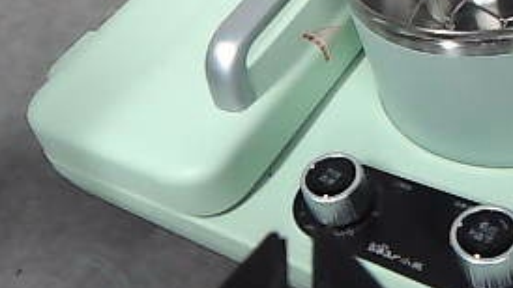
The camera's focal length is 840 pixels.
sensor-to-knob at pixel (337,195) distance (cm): 41.4
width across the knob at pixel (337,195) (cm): 3.3
